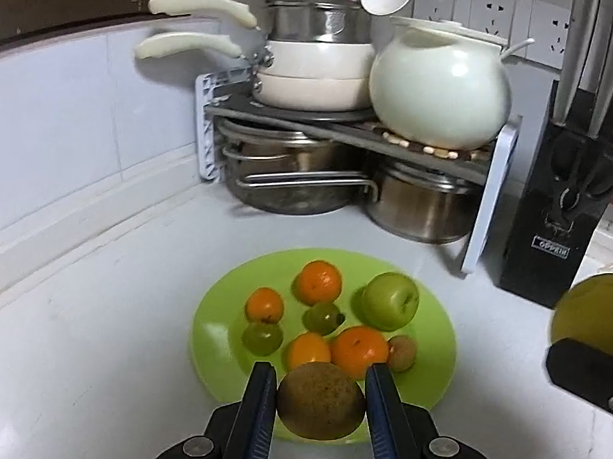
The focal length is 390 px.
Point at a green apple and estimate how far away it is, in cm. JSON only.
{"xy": [390, 299], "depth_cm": 32.0}
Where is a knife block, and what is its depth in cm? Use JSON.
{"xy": [574, 175], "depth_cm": 30.0}
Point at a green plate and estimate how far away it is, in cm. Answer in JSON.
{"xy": [223, 363], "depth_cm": 29.0}
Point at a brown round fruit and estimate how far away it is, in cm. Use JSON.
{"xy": [319, 403], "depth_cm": 11.1}
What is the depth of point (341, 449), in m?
0.254
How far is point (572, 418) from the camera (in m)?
0.274
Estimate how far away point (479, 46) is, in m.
0.304
